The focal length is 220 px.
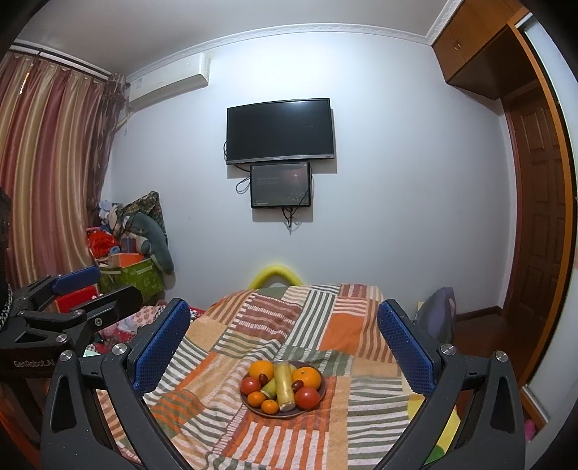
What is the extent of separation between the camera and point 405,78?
1.196 m

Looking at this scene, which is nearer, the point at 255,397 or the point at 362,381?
the point at 255,397

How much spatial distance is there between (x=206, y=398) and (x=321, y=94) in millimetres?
1740

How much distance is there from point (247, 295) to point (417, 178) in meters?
1.355

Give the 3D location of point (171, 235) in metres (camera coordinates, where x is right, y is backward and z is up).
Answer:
(-0.896, -1.661, 0.037)

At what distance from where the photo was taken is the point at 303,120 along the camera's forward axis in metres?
1.323

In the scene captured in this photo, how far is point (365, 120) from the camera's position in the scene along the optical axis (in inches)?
51.98

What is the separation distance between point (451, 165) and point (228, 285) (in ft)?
6.393

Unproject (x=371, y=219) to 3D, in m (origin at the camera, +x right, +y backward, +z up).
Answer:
(0.598, -1.420, 0.132)

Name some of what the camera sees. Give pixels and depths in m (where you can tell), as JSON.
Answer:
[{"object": "yellow-green cylinder", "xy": [284, 384], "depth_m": 0.387}, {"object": "dark plate", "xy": [321, 388]}, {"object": "cloth", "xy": [253, 427], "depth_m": 0.309}]

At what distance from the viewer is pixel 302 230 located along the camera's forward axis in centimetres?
150.3

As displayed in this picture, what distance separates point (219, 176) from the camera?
1.536 metres

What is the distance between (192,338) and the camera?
0.586 meters

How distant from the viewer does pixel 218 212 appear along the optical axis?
1.575 m

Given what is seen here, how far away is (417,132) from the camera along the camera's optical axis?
49.83 inches

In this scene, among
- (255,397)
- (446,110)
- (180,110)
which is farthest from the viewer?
(180,110)

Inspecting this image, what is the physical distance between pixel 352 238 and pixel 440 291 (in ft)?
2.503

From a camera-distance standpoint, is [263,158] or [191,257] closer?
[263,158]
